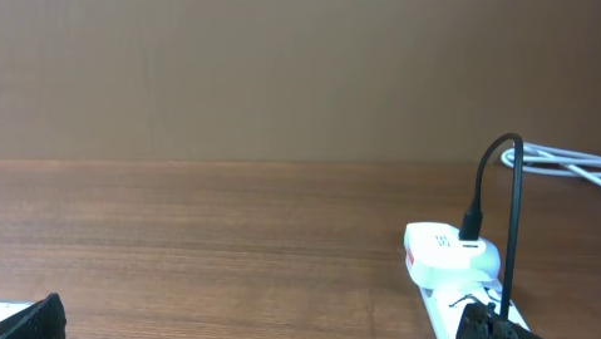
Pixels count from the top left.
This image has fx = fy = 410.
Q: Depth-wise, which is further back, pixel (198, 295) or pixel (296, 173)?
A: pixel (296, 173)
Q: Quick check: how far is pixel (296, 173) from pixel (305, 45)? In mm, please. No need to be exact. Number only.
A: 181
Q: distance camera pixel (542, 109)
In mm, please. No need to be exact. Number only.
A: 614
